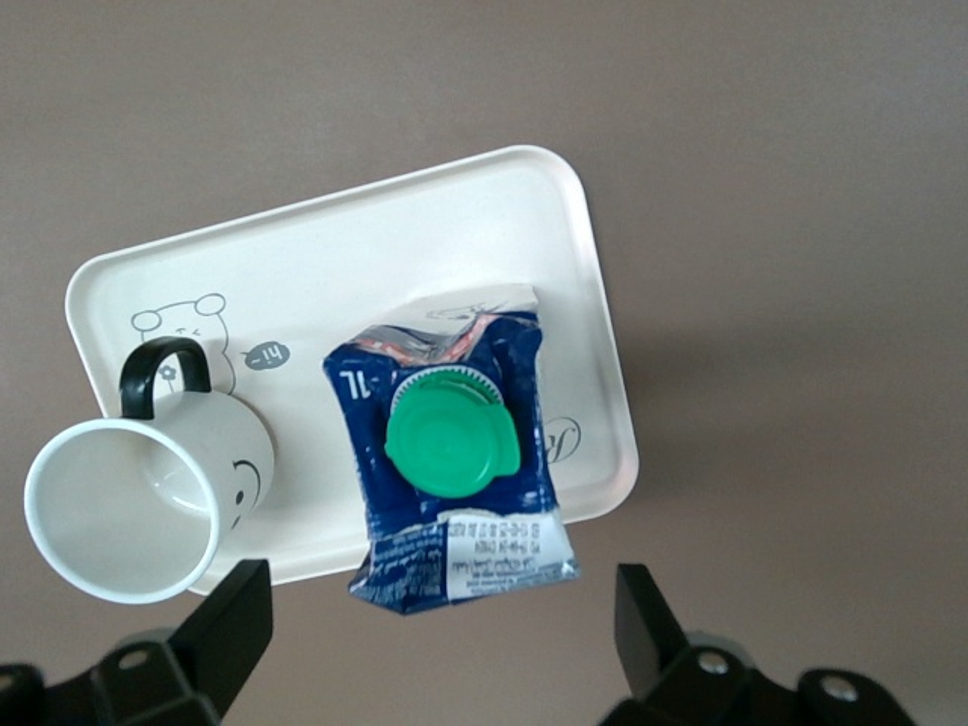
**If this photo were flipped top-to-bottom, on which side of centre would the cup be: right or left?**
left

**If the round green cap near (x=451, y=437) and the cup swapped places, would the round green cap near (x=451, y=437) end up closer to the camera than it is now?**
no

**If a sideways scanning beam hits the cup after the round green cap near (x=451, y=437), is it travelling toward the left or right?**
left

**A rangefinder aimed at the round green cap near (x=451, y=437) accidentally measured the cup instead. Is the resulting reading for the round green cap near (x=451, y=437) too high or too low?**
too high

